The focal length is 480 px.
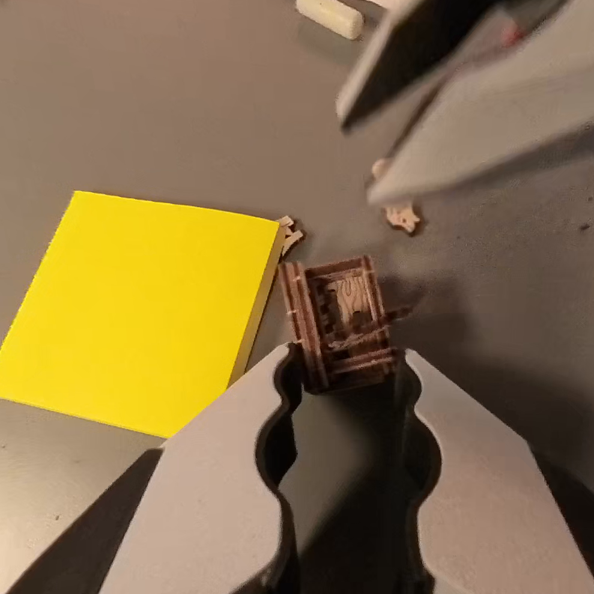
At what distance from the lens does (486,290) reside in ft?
0.519

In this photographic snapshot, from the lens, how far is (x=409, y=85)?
0.380 feet

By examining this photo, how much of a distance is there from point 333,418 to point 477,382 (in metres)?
0.046

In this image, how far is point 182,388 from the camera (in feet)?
0.494

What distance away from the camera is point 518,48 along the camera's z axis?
8.6 cm

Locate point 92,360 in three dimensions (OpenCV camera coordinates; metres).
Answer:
(-0.063, 0.023, 0.160)

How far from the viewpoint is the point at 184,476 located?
0.086 meters

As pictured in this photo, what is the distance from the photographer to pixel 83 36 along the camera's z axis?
0.796 feet

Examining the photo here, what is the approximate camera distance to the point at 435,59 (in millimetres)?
111

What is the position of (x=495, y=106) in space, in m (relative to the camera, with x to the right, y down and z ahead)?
(0.034, -0.031, 0.088)

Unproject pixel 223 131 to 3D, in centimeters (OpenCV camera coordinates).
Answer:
(-2.6, -5.8, 20.7)

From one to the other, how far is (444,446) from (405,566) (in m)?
0.056

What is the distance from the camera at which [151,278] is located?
0.171m

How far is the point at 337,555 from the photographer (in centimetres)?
12.6
